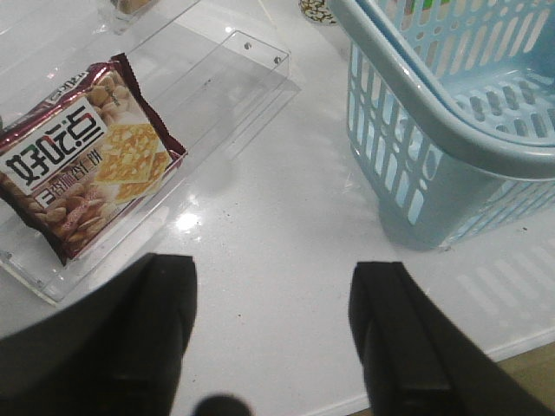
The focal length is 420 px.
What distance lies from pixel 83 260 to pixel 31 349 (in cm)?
34.6

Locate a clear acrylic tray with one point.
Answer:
[217,96]

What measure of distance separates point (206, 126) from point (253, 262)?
0.174 m

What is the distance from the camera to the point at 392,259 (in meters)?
0.386

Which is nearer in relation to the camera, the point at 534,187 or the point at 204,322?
the point at 534,187

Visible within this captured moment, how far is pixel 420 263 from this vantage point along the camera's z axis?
1.257ft

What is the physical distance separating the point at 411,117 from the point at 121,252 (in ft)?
0.931

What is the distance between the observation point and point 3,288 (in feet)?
1.243

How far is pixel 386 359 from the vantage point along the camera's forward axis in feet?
0.262

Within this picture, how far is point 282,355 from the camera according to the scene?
344mm

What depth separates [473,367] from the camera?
7.5 cm

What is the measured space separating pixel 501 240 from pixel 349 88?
0.197m

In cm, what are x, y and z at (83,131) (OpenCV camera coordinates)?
(-15.3, -4.5, 33.8)

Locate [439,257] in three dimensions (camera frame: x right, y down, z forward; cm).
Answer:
(14.5, 6.2, 38.6)

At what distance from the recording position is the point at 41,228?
34.2 cm

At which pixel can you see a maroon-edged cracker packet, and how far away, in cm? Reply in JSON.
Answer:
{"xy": [87, 156], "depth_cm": 34.6}

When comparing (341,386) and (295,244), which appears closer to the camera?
(341,386)

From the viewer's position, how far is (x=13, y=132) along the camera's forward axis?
0.309 meters

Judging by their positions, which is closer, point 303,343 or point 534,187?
point 534,187
